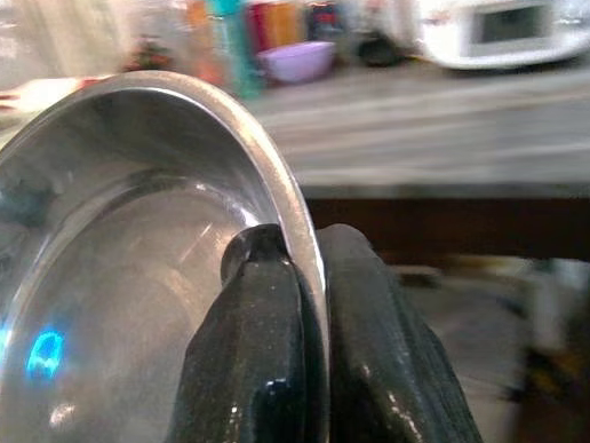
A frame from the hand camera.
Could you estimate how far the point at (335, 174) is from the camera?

It's about 444 millimetres away.

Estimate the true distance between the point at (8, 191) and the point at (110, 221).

About 35 millimetres, straight-line.

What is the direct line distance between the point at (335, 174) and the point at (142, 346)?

326 millimetres or so.

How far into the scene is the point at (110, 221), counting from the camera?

The point at (110, 221) sits about 166 millimetres away.

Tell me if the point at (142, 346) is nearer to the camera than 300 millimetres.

Yes

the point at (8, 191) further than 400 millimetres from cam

No

